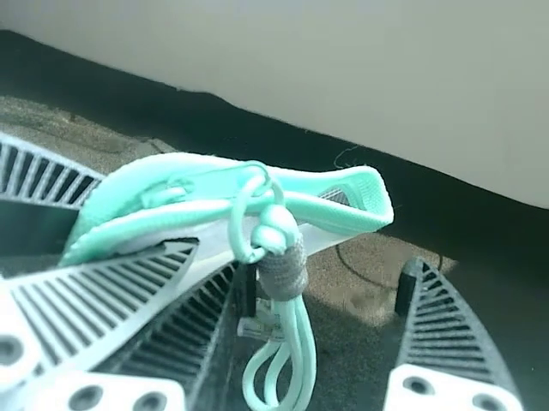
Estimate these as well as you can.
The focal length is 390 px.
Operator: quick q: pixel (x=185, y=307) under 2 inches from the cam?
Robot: no
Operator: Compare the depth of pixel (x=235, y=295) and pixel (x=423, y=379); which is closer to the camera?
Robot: pixel (x=423, y=379)
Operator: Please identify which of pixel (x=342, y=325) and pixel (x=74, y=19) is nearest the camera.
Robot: pixel (x=342, y=325)
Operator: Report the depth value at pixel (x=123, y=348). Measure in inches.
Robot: 3.3 inches
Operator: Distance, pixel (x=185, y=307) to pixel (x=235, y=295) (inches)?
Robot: 0.8 inches
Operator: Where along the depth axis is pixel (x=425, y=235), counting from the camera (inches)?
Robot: 15.2 inches
